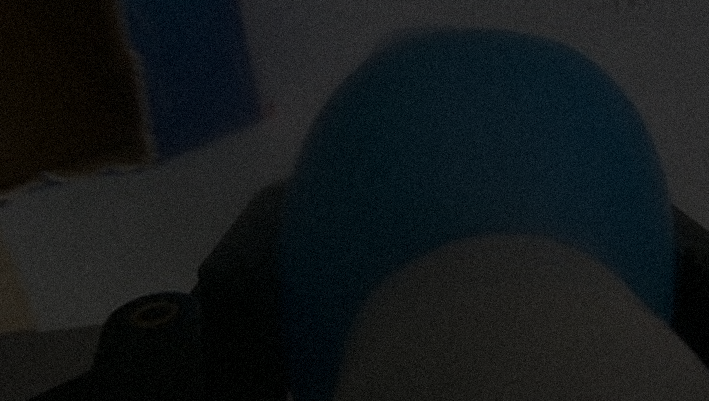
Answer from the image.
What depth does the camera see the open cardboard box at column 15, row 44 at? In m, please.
From the viewpoint of this photo, the open cardboard box at column 15, row 44 is 0.279 metres away.
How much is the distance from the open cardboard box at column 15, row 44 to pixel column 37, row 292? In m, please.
distance from the open cardboard box at column 15, row 44 to pixel column 37, row 292 is roughly 0.229 metres
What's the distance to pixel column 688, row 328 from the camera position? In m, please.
Measured from the camera, pixel column 688, row 328 is 0.079 metres away.
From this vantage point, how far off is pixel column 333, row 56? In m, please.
Along the camera's viewing axis, pixel column 333, row 56 is 0.361 metres out.
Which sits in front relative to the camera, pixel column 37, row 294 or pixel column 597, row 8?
Between pixel column 37, row 294 and pixel column 597, row 8, the one more in the foreground is pixel column 597, row 8.
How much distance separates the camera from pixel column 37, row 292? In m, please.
Relative to the camera, pixel column 37, row 292 sits at a depth of 0.432 metres.
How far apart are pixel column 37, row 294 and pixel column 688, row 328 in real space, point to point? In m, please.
The 3D distance between pixel column 37, row 294 and pixel column 688, row 328 comes to 0.469 metres.
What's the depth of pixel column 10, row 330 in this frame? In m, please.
The camera sees pixel column 10, row 330 at a depth of 0.451 metres.
